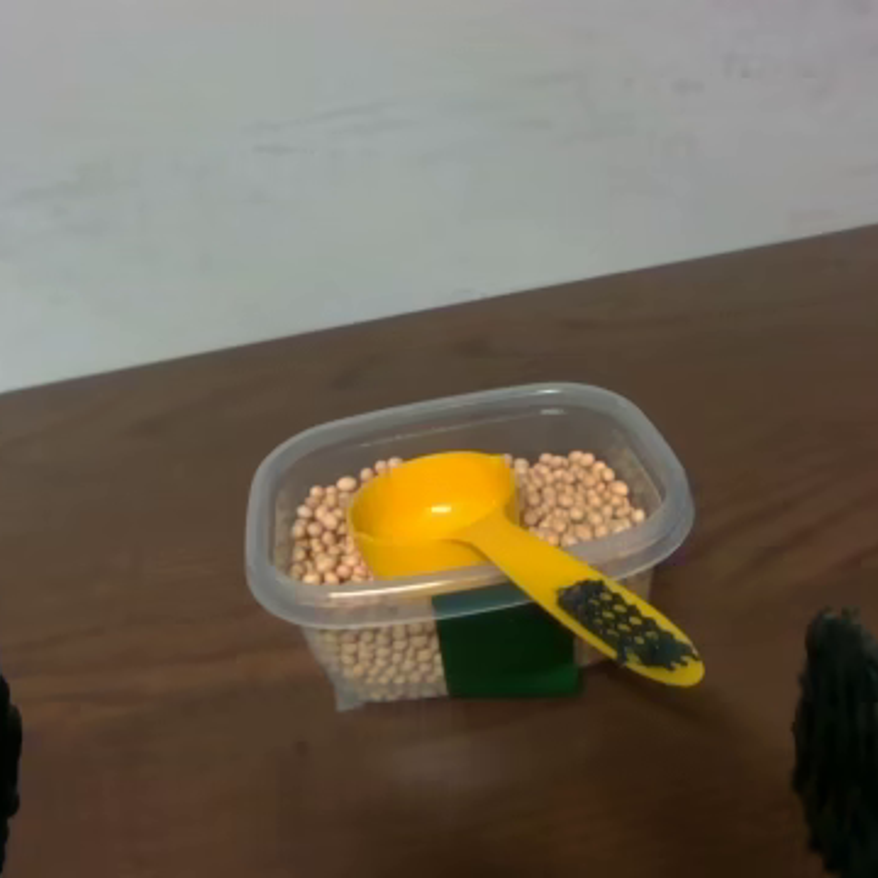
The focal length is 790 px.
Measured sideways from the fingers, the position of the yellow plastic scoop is 18 millimetres to the right.
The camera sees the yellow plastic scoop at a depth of 318 millimetres.
